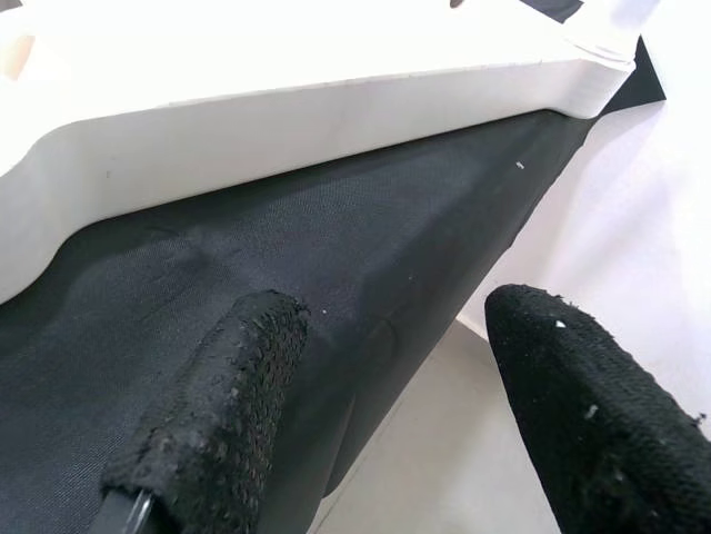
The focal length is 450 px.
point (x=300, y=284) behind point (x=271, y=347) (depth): 0.076 metres
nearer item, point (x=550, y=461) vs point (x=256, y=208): Point (x=550, y=461)
